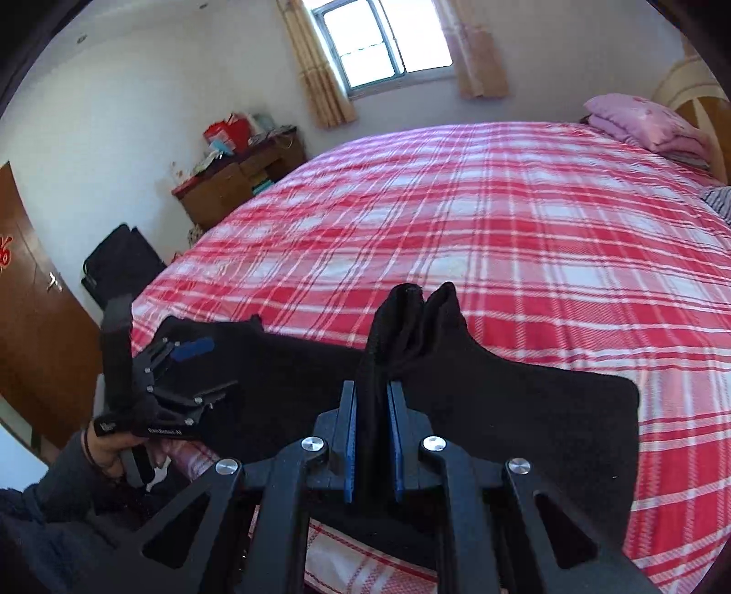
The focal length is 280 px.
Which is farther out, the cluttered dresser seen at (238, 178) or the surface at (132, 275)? the cluttered dresser seen at (238, 178)
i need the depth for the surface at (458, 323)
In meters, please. 0.218 m
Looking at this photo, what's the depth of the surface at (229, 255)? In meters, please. 0.575 m
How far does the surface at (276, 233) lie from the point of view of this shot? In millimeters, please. 574 mm
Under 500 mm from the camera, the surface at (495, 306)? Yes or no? yes
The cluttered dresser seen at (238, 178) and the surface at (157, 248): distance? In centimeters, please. 81.0 cm
